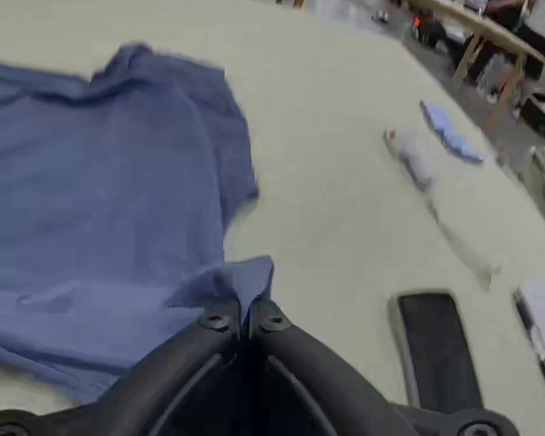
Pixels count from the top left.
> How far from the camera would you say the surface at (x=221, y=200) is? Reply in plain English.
Close to 32.4 centimetres.
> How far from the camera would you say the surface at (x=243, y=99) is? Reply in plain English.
Close to 47.1 centimetres.
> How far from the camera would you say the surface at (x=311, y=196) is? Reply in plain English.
Close to 37.8 centimetres.
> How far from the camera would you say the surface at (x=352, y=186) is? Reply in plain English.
Close to 40.7 centimetres.
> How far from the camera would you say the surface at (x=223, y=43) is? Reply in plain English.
Close to 59.0 centimetres.
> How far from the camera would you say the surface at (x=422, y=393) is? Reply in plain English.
Close to 25.0 centimetres.
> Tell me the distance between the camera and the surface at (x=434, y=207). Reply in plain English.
Its depth is about 42.5 centimetres.
